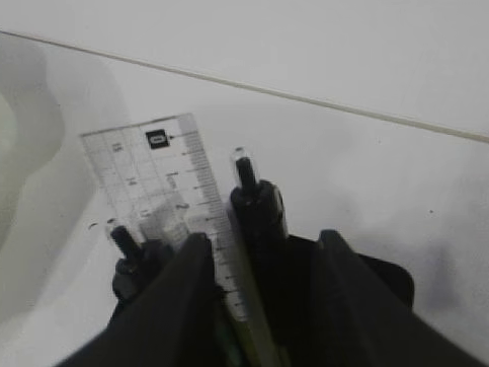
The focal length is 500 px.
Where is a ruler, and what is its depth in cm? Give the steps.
Pixel: (152, 168)
Opposite edges: (136, 237), (224, 207)
Size in pixels = sqrt((224 - 136)^2 + (237 - 207)^2) = 93 px
Physical size: about 2.5 cm
Depth = focal length * physical size / size in pixels = 500 * 2.5 / 93 = 13.4 cm
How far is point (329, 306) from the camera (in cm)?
9.5
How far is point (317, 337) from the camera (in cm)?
10.8
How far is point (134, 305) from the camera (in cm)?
8.5
